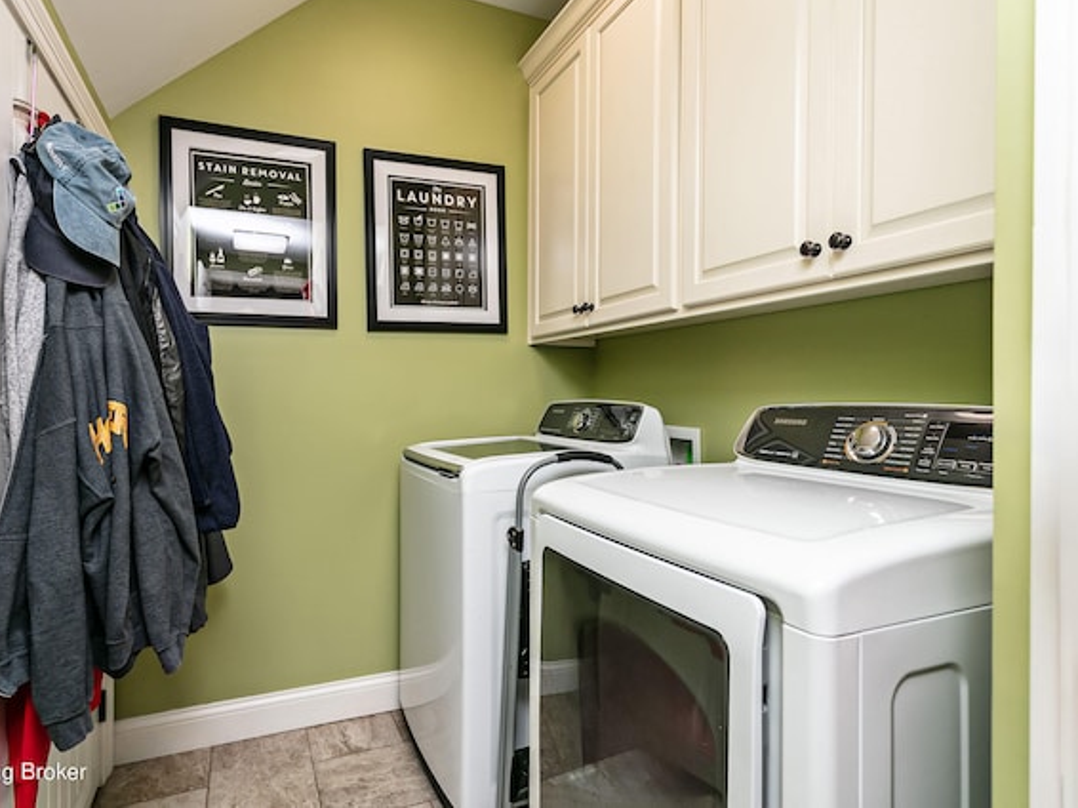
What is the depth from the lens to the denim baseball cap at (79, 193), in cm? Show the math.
Edge pixels: (71, 121), (113, 265)
Real size parallel to the image plane ≈ 28.8 cm
Size in the image = √((113 - 71)² + (265 - 121)²) = 150 px
Focal length ≈ 570 px
Distance = focal length · real size / size in the image = 570 · 28.8 / 150 = 109.4 cm
